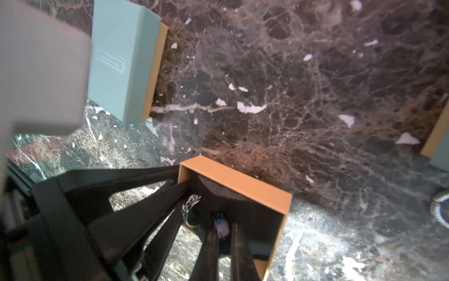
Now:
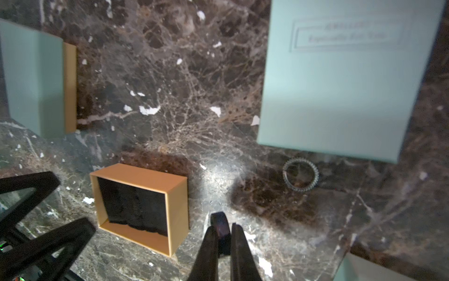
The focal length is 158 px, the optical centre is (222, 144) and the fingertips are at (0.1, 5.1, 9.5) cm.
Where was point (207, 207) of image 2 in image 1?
[304, 224]
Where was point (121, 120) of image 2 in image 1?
[209, 114]
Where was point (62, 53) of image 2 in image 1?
[157, 33]
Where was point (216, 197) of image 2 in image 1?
[320, 215]
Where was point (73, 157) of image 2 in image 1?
[138, 145]
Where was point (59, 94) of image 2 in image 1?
[147, 78]
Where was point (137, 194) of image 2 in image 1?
[230, 201]
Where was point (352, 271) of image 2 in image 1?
out of view
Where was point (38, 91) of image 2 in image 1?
[131, 73]
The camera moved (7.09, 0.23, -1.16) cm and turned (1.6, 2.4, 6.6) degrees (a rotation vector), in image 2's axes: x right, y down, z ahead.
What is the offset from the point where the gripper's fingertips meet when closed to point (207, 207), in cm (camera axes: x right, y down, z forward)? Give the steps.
Match in image 1: (304, 224)
Lens distortion: small
Corrected for the turn = (304, 224) rotated by (-1.6, -2.4, -6.6) degrees = (306, 218)
Parallax in x = 306 - 207 = 99 px
Pixels from centre = 306 - 222 = 84 px
Depth = (focal length · move right - pixels from centre · move ahead) / parallax = (158 · 7.09 - 84 · (-1.16)) / 99 = (1120.22 - (-97.44)) / 99 = 1217.66 / 99 = 12.3 cm
Right of the camera ≈ -1.1 cm
Down from the camera ≈ 4.6 cm
Offset = (right, down, depth) - fingertips = (-1.1, 4.6, 12.3) - (0.1, 5.1, 9.5) = (-1.2, -0.5, 2.8) cm
Between the fingers? no
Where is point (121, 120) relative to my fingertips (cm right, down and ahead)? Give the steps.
Match in image 1: (209, 114)
Lens distortion: small
Corrected for the turn = (209, 114) rotated by (-1.6, -2.4, -6.6) degrees = (199, 120)
Parallax in x = 199 - 121 = 78 px
Pixels from centre = 199 - 222 = -23 px
Depth = (focal length · move right - pixels from centre · move ahead) / parallax = (158 · 7.09 - (-23) · (-1.16)) / 78 = (1120.22 - 26.68) / 78 = 1093.54 / 78 = 14.0 cm
Right of the camera = (x - centre x) · depth / focal length = (121 - 222) · 14.0 / 158 = -8.9 cm
Down from the camera = (y - centre y) · depth / focal length = (120 - 144) · 14.0 / 158 = -2.1 cm
Offset = (right, down, depth) - fingertips = (-8.9, -2.1, 14.0) - (0.1, 5.1, 9.5) = (-9.0, -7.2, 4.5) cm
Between the fingers? no
